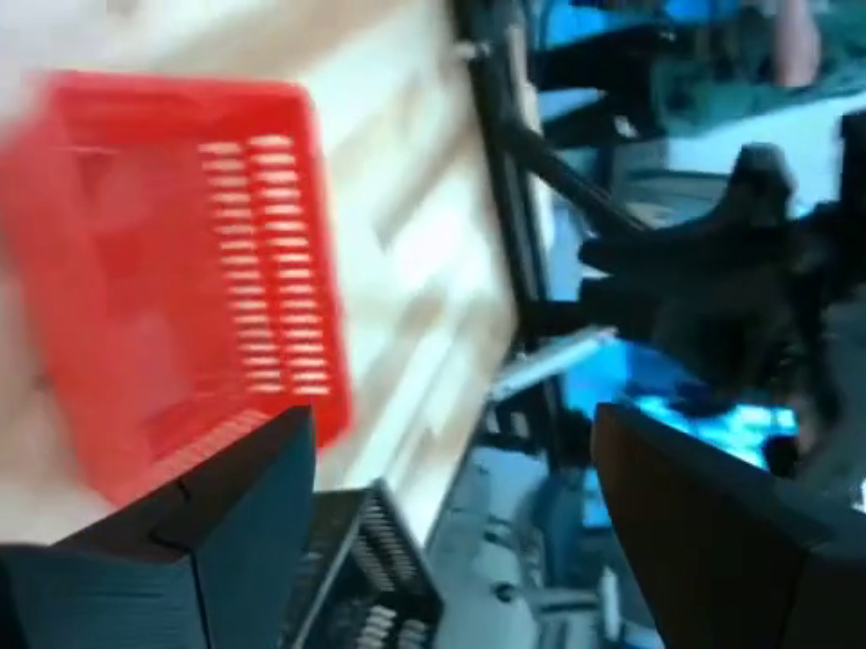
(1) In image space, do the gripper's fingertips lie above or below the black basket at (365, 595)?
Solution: above
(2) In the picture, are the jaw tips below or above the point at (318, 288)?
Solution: below
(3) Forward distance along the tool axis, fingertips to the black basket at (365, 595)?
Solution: ~21.9 centimeters
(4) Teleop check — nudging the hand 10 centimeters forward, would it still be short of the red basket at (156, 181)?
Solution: yes
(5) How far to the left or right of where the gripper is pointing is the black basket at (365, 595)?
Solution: left: 3.5 centimeters
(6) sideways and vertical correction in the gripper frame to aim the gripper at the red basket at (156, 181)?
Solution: left: 11.2 centimeters, then up: 3.1 centimeters
